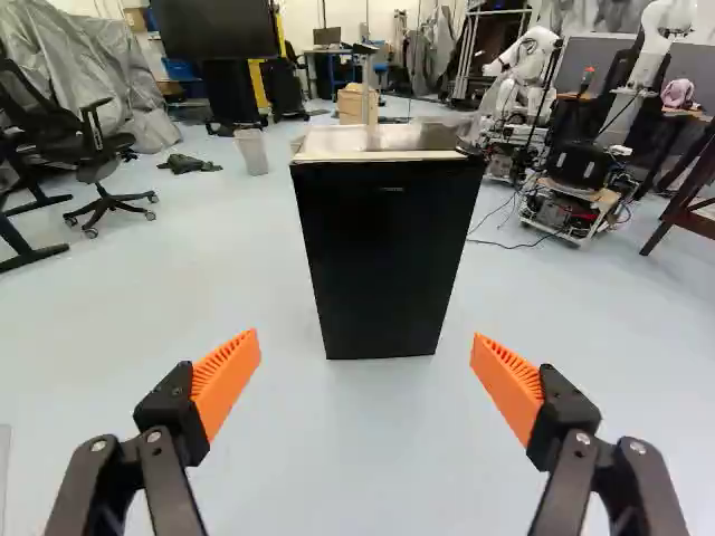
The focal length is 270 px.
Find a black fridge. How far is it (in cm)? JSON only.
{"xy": [385, 257], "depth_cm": 77.1}
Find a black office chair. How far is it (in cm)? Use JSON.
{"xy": [99, 169], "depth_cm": 171.4}
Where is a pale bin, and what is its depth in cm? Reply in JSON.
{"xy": [250, 152], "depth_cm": 259.8}
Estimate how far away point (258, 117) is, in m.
4.150
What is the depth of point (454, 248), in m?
0.763
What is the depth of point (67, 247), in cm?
171.3
